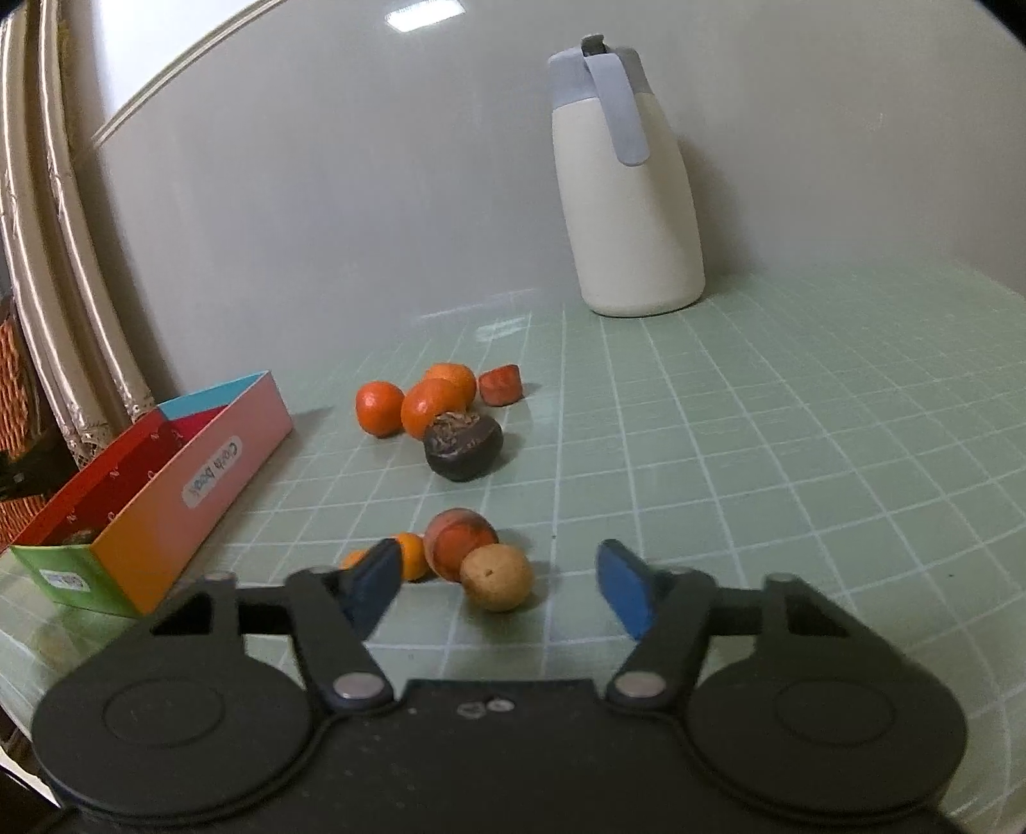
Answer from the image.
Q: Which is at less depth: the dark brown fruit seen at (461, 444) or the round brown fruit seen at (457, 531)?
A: round brown fruit
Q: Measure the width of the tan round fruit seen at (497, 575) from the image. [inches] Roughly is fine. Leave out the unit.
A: 1
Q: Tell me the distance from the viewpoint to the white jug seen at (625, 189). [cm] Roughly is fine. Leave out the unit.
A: 36
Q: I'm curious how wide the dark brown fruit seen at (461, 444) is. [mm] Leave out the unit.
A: 42
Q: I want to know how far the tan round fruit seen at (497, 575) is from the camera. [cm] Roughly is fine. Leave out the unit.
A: 16
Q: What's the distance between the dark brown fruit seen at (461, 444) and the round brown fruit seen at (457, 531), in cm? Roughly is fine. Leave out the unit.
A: 8
